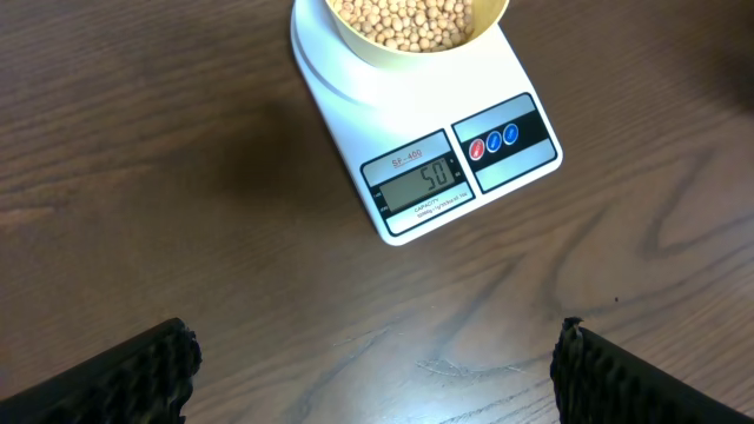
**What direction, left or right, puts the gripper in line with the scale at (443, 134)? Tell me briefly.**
Right, that's it.

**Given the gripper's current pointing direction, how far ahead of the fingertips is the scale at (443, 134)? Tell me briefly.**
The scale at (443, 134) is 7.8 inches ahead.

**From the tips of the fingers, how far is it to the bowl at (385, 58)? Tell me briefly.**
7.1 inches.

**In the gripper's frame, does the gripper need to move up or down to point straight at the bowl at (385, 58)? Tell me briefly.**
The gripper should go up.

